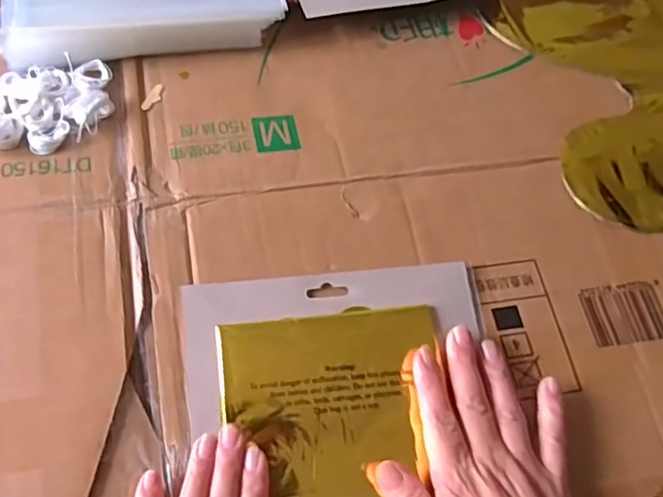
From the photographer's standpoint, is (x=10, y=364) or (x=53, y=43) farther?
(x=53, y=43)

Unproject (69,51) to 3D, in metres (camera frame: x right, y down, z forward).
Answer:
(-0.201, -0.151, 0.433)

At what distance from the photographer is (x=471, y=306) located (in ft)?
1.41

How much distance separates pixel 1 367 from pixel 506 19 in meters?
0.49

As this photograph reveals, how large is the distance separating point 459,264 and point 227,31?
257 mm

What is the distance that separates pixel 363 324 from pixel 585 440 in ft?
0.50

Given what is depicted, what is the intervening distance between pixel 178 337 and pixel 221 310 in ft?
0.11

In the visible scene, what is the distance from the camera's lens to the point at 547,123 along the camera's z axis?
50.2cm

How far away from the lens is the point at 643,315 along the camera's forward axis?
45.9cm

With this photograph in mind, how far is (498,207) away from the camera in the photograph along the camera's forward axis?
0.47 meters

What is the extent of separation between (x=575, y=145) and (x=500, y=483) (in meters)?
0.26

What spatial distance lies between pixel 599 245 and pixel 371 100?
0.20 metres

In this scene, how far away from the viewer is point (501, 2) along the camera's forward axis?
56.5cm

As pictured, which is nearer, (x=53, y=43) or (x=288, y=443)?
(x=288, y=443)

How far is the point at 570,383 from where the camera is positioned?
0.43 m

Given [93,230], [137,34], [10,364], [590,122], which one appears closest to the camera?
[10,364]

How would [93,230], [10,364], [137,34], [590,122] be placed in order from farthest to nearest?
[590,122], [137,34], [93,230], [10,364]

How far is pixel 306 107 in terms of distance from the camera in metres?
0.48

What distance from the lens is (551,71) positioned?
1.753 feet

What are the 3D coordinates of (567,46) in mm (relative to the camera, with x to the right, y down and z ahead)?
(197, -174, 551)

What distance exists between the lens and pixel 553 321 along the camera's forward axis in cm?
44.3

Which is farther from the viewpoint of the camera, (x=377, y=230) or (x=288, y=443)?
(x=377, y=230)

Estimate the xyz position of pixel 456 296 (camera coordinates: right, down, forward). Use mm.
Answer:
(81, 31, 430)
